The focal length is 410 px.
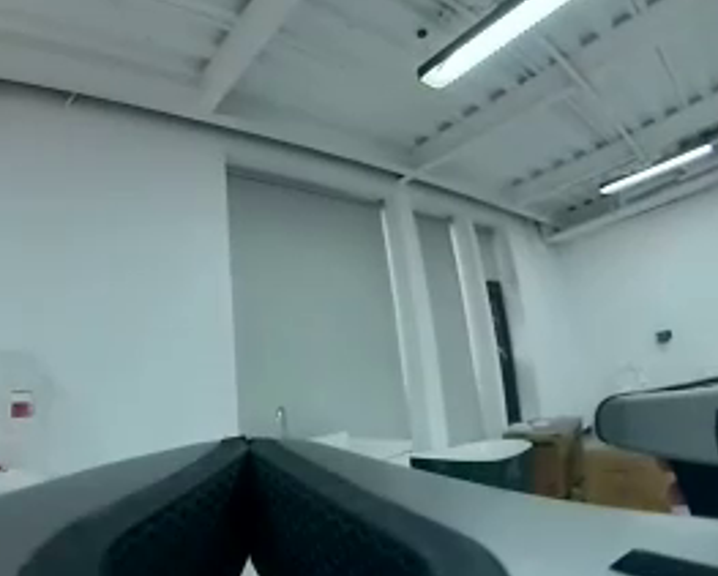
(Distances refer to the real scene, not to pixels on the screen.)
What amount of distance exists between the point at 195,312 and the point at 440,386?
7.059 ft

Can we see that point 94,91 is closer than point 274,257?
Yes

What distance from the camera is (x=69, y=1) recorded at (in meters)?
1.329

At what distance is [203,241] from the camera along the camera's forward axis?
2187mm

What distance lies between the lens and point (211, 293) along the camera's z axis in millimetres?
2161

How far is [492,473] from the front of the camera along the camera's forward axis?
2566 mm

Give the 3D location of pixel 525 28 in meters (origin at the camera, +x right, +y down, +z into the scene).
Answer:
(0.855, -1.189, 1.761)

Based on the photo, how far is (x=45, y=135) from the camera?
163.0cm

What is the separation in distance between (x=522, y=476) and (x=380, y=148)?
2.675 metres

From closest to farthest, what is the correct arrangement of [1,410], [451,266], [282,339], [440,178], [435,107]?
1. [1,410]
2. [282,339]
3. [435,107]
4. [440,178]
5. [451,266]

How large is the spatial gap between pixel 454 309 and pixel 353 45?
2676 mm

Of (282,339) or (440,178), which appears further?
(440,178)

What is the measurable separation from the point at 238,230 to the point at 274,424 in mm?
1265

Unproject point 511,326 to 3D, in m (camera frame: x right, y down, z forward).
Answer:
(1.734, 0.442, 4.778)

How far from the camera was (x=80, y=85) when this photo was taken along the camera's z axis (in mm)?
1673

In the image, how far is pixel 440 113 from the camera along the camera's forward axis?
9.963 ft

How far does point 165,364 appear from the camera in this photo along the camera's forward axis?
6.212 feet

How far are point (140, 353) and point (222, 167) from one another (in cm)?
125.9

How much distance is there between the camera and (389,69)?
2429mm

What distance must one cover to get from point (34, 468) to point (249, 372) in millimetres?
1323

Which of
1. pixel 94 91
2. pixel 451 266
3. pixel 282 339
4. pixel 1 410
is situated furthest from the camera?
pixel 451 266

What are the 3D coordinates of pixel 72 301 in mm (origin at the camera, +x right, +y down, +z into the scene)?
(-1323, 94, 1618)

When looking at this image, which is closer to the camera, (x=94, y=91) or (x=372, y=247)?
(x=94, y=91)
